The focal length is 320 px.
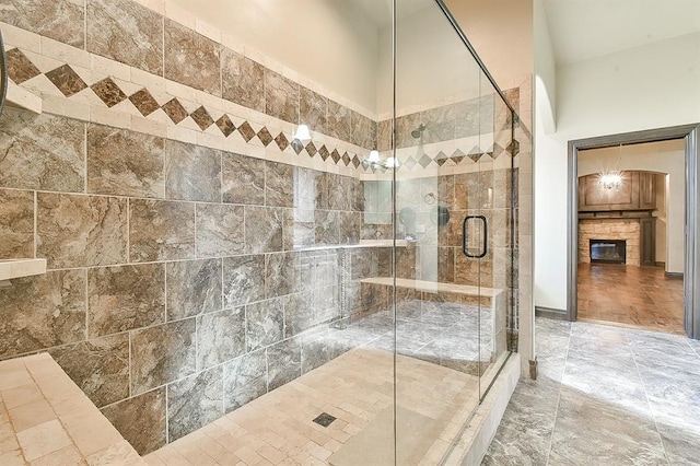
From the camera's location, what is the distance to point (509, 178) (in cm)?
256

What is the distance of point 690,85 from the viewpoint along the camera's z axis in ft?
10.6

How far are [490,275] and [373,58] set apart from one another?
2162 millimetres

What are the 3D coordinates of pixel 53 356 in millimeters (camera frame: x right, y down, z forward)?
(-1180, 489, 1256)

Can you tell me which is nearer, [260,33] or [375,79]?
[260,33]

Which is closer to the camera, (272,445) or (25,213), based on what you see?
(25,213)

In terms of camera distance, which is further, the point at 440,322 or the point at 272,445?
the point at 440,322

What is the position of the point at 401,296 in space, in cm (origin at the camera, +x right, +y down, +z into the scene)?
(37, 46, 225)

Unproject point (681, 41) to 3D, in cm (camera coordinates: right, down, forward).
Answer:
(347, -201, 331)

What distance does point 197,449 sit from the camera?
60.7 inches

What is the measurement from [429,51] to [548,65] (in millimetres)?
1990

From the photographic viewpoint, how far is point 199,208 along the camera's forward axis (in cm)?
175

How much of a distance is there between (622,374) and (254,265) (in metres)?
2.95

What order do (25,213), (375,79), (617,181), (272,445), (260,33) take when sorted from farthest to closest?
(617,181) → (375,79) → (260,33) → (272,445) → (25,213)

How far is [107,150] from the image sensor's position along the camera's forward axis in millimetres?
1408

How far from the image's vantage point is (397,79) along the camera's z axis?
7.04 feet

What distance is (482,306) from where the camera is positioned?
90.7 inches

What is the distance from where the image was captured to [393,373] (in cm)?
204

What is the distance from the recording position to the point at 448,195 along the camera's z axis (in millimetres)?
2457

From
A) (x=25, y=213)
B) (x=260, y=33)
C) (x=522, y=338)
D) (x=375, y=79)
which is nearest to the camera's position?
(x=25, y=213)

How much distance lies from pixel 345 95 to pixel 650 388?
10.8 ft

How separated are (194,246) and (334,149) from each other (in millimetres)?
1487

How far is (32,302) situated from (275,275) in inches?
46.8
